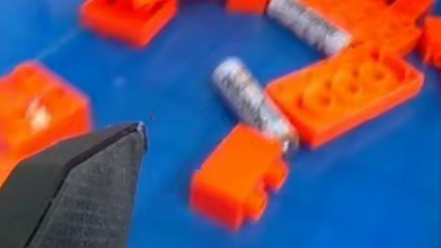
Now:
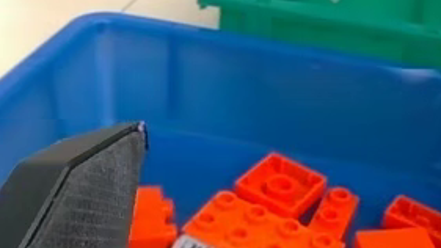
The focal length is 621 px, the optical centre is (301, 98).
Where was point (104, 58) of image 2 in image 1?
out of view
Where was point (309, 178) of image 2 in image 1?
out of view
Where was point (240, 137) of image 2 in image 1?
out of view
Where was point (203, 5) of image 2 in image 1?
out of view
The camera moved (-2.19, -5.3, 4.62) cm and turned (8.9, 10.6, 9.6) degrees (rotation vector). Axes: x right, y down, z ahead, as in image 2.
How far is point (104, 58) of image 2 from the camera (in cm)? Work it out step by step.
Match in image 1: out of view, so can't triangulate
Depth ≈ 30.9 cm
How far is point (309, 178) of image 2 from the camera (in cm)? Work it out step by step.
Match in image 1: out of view, so can't triangulate
Depth ≈ 28.6 cm
